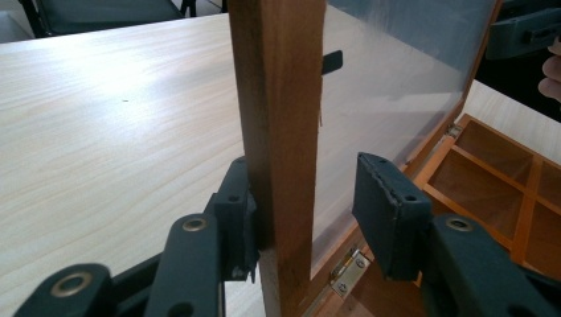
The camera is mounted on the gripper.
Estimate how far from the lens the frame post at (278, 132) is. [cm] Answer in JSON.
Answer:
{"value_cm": 5.6}
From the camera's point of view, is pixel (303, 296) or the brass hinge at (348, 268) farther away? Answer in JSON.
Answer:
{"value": "brass hinge at (348, 268)"}
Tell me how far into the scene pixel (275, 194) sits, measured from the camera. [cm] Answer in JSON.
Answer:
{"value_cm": 6.4}
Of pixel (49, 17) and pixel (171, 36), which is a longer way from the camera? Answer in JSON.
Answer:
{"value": "pixel (49, 17)"}
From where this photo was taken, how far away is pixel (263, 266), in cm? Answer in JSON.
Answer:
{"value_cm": 8.3}
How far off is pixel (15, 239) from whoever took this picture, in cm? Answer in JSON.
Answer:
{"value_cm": 16.1}
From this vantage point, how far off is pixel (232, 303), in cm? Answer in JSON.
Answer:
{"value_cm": 16.3}
